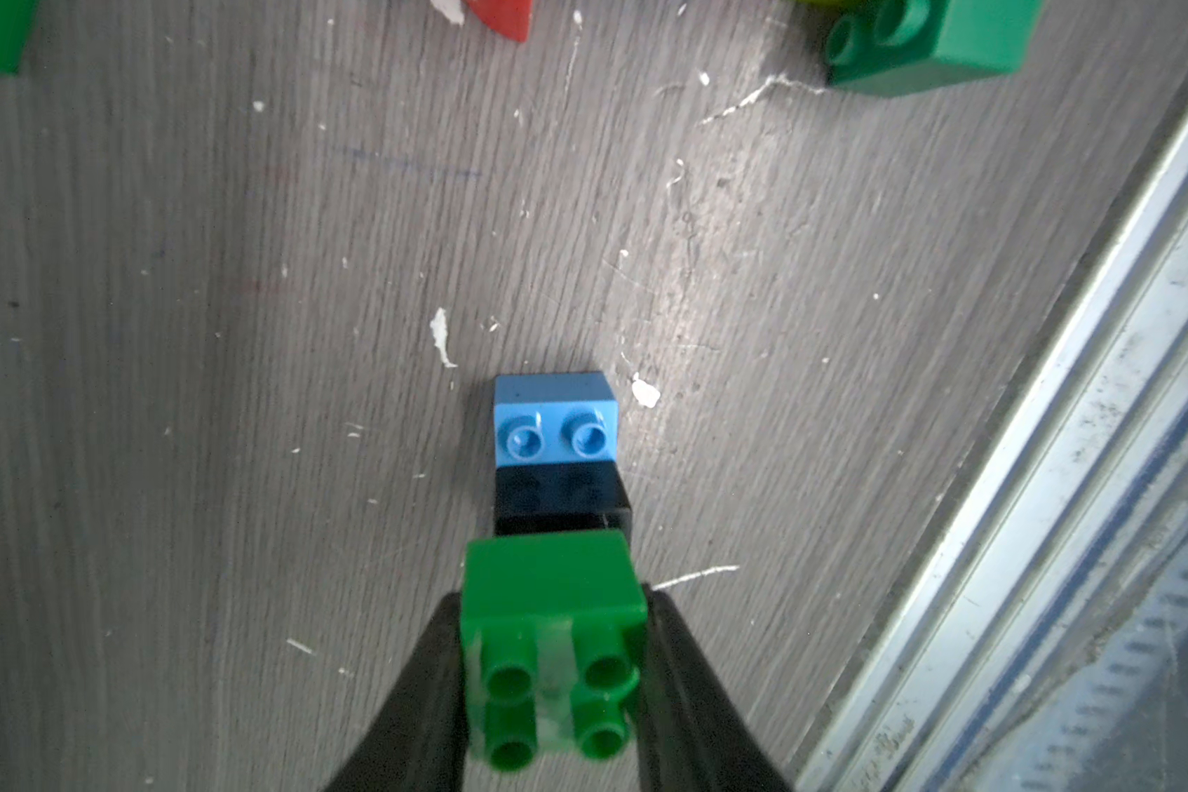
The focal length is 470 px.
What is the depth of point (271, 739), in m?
0.167
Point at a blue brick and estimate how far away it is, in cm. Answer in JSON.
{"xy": [557, 413], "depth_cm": 11.7}
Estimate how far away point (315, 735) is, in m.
0.168
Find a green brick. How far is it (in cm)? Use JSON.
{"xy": [552, 594], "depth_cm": 7.8}
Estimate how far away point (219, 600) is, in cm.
14.8
